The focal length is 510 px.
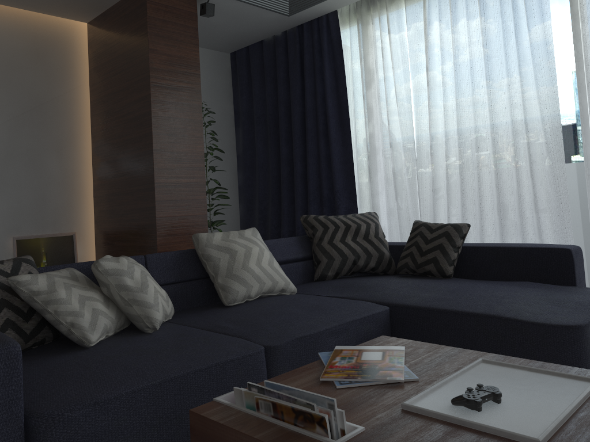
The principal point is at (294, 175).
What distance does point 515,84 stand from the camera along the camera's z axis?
142 inches

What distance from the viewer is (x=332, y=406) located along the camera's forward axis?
106 centimetres

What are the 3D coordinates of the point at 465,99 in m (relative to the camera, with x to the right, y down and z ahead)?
(1.29, -0.58, 3.85)

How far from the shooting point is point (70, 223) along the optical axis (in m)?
4.42

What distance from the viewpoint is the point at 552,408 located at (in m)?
1.10

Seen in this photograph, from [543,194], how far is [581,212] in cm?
26

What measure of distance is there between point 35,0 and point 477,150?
3619mm

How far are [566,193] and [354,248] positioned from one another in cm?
144

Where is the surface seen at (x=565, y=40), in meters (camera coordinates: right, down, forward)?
(1.83, -0.92, 3.45)

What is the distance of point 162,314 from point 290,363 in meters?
0.61

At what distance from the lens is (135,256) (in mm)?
2567

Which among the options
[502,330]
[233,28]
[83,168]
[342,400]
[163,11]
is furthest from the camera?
[233,28]

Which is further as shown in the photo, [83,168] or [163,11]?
[83,168]

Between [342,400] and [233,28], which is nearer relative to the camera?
[342,400]

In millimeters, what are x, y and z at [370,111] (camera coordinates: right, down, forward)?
(656, -556, 4440)

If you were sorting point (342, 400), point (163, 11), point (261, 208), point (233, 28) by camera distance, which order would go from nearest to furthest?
point (342, 400)
point (163, 11)
point (233, 28)
point (261, 208)

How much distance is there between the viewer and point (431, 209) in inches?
160

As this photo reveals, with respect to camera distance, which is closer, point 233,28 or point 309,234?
point 309,234

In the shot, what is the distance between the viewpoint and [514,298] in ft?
7.82

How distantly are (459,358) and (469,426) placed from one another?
46cm

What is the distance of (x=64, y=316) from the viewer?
6.25 ft

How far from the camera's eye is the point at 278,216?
17.1 ft

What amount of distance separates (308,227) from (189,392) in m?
1.91
